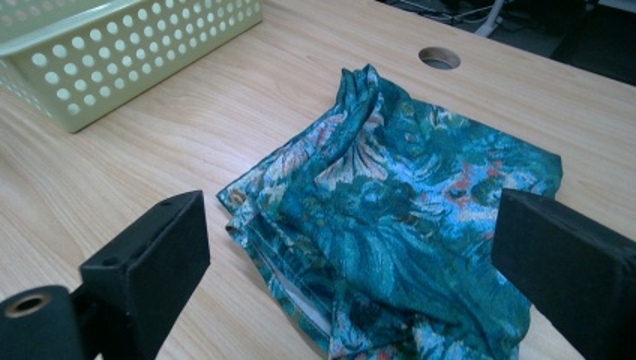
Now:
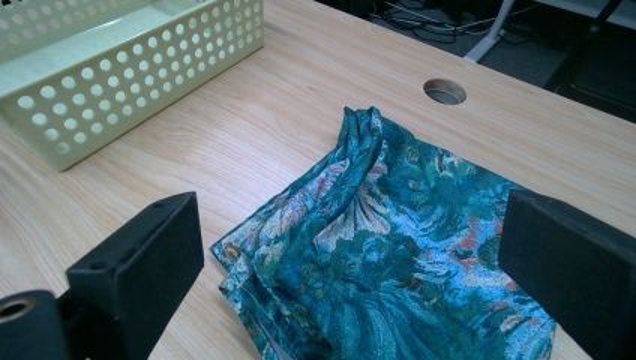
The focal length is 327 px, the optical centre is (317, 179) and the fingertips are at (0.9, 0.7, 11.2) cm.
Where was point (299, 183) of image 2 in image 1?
[299, 137]
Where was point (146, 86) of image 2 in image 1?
[151, 52]
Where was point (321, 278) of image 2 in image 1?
[322, 210]
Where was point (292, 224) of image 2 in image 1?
[293, 168]
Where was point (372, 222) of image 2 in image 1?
[370, 169]
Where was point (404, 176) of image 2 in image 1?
[400, 129]
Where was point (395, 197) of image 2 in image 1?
[392, 148]
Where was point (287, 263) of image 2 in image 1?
[289, 197]
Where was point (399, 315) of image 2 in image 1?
[396, 243]
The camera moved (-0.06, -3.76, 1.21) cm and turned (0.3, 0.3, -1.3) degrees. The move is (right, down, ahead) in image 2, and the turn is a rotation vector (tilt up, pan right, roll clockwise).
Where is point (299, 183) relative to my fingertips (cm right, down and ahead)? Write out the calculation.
Same point in image 1: (299, 137)
Lens distortion: small
With the camera's turn undone = (299, 137) rotated by (-0.3, -0.3, 1.3) degrees = (298, 138)
Disparity in y = 138 - 183 = -45 px
Pixels from centre = 138 - 179 = -41 px
Depth = (focal length · move down - pixels from centre · move ahead) / disparity = (327 · (-3.76) - (-41) · 1.21) / (-45) = (-1229.52 - (-49.61)) / (-45) = -1179.91 / (-45) = 26.2 cm
Right of the camera = (x - centre x) · depth / focal length = (299 - 317) · 26.2 / 327 = -1.4 cm
Down from the camera = (y - centre y) · depth / focal length = (183 - 179) · 26.2 / 327 = 0.3 cm
Offset = (right, down, depth) - fingertips = (-1.4, 0.3, 26.2) - (0.9, 0.7, 11.2) = (-2.3, -0.4, 15.0) cm
Between the fingers? no
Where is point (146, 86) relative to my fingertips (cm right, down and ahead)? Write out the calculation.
Same point in image 1: (151, 52)
Lens distortion: small
With the camera's turn undone = (151, 52) rotated by (-0.3, -0.3, 1.3) degrees = (152, 50)
Disparity in y = 50 - 86 = -36 px
Pixels from centre = 50 - 179 = -129 px
Depth = (focal length · move down - pixels from centre · move ahead) / disparity = (327 · (-3.76) - (-129) · 1.21) / (-36) = (-1229.52 - (-156.09)) / (-36) = -1073.43 / (-36) = 29.8 cm
Right of the camera ≈ -15.8 cm
Down from the camera ≈ -8.6 cm
Offset = (right, down, depth) - fingertips = (-15.8, -8.6, 29.8) - (0.9, 0.7, 11.2) = (-16.7, -9.3, 18.6) cm
Between the fingers? no
